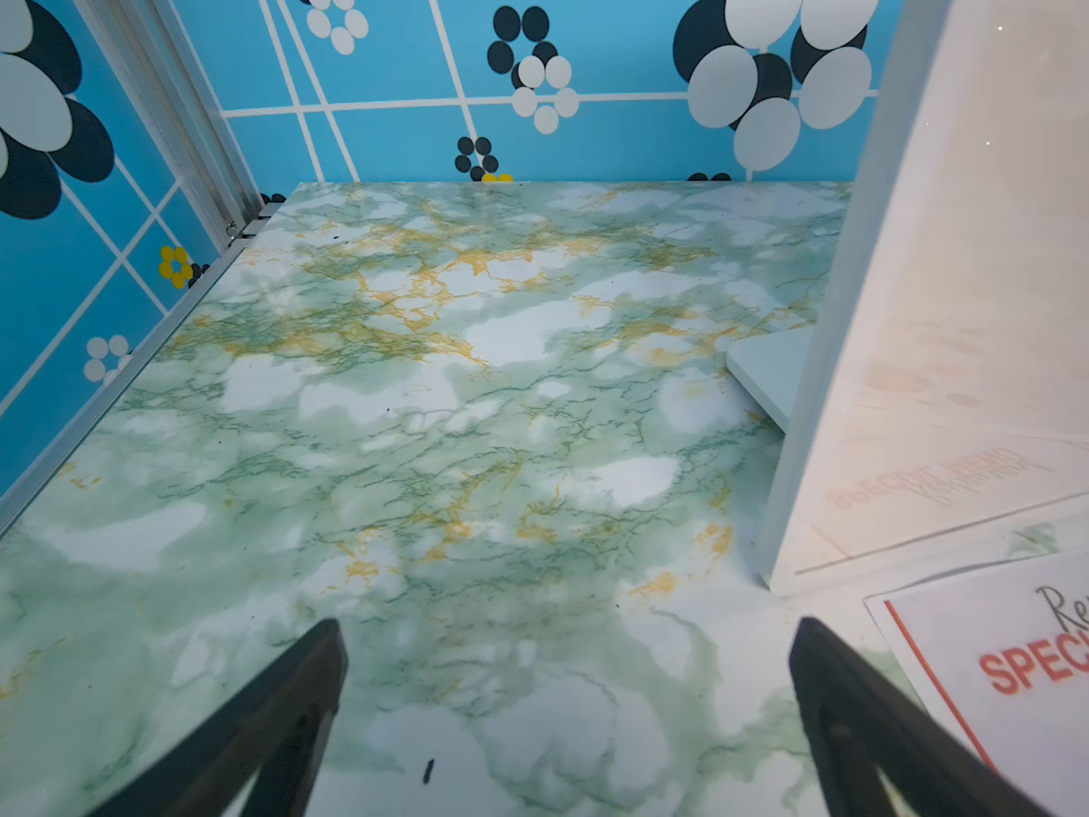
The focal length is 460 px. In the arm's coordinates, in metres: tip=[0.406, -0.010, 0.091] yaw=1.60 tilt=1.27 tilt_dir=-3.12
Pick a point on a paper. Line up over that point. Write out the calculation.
Paper: pixel (1042, 651)
Going straight down, the gripper lands at: (557, 732)
Offset right in the image ≈ 0.178 m
Offset up in the image ≈ 0.021 m
Image right, in the arm's axes = (cos(yaw), sin(yaw)) = (cos(1.60), sin(1.60)) = (-0.029, 1.000)
Image up, in the arm's axes = (-sin(yaw), cos(yaw)) = (-1.000, -0.029)
Move = offset right × image right + offset up × image up = 0.178 × (-0.029, 1.000) + 0.021 × (-1.000, -0.029) = (-0.026, 0.177) m
New position = tip + move = (0.406, -0.010) + (-0.026, 0.177) = (0.380, 0.167) m
Distance to move = √((-0.026)² + 0.177²) = 0.179 m
Already lined up (within 0.02 m)? 0.179 ≥ 0.02, so no
